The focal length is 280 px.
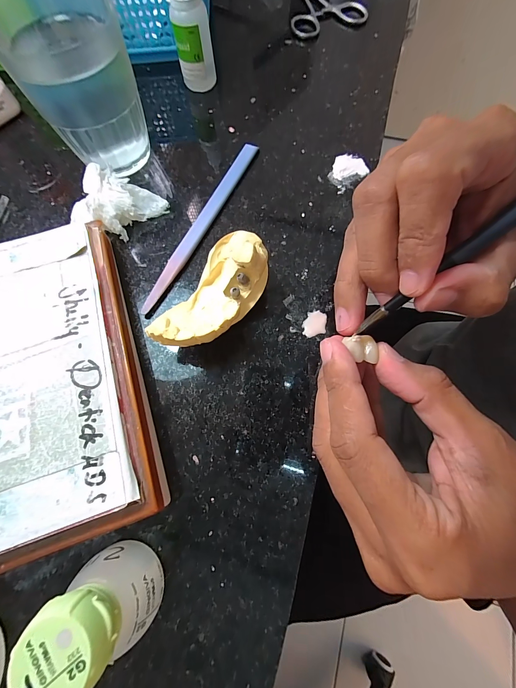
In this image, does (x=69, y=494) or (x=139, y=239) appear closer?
(x=69, y=494)

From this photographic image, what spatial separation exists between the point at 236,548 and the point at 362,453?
7.1 cm

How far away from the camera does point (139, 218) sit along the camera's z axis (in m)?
0.176

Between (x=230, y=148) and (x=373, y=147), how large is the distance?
0.324ft

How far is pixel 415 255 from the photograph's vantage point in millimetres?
107

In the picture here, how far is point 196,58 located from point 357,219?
7.34 inches

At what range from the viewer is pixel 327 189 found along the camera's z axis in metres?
0.182

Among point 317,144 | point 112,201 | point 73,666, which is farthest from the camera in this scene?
point 317,144

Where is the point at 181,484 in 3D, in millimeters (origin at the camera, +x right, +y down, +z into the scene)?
(-35, 65, 128)

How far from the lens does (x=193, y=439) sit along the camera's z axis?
0.441 ft

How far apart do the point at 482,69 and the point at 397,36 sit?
1375 millimetres

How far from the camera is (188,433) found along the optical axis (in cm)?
13.5

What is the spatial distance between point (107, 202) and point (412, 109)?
1469mm

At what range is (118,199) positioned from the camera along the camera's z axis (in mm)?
165

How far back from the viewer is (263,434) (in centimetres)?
13.4

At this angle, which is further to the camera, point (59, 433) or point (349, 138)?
point (349, 138)

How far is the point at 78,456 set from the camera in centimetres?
11.0

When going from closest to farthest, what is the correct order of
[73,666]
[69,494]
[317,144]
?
[73,666]
[69,494]
[317,144]

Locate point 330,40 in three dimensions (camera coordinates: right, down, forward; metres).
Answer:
(0.061, -0.256, 0.235)

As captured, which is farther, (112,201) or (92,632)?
(112,201)

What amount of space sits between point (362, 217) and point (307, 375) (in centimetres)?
7.6

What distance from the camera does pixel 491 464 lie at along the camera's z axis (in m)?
0.107

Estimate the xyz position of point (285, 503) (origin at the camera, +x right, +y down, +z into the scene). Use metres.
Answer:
(0.012, 0.071, 0.124)
